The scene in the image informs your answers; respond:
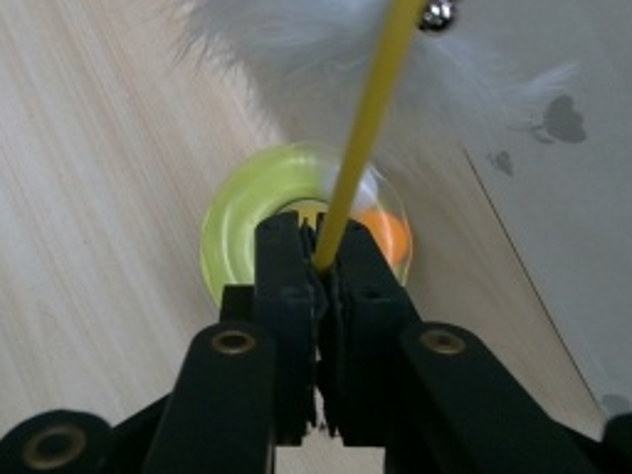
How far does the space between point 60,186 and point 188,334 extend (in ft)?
0.316

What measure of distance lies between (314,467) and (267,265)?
19.9 centimetres

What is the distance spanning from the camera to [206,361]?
0.069 meters

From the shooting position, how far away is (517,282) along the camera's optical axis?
28.4 centimetres

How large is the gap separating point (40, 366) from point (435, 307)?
7.66 inches

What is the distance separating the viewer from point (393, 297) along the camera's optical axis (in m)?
0.081

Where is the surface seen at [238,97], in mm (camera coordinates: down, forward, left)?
(-71, 270, 40)

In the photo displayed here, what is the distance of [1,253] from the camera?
0.804 feet

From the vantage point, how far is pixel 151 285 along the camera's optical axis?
0.255 m

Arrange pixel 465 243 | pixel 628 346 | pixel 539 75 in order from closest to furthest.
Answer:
1. pixel 539 75
2. pixel 628 346
3. pixel 465 243

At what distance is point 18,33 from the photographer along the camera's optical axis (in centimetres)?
25.4

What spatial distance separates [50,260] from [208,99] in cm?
11.1

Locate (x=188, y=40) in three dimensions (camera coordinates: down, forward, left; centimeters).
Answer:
(-10.0, 26.6, 6.5)

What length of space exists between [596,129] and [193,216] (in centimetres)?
17.3

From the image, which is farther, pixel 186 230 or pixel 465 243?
pixel 465 243

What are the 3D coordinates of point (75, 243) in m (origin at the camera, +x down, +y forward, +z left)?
(0.003, 0.251, 0.118)

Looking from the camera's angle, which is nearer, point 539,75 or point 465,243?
point 539,75

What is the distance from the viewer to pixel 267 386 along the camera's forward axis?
2.54 inches

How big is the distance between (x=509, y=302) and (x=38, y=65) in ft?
0.875

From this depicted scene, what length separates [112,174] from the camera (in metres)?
0.256

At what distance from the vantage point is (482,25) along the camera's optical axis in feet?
0.720

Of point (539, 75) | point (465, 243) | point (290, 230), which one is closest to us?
point (290, 230)
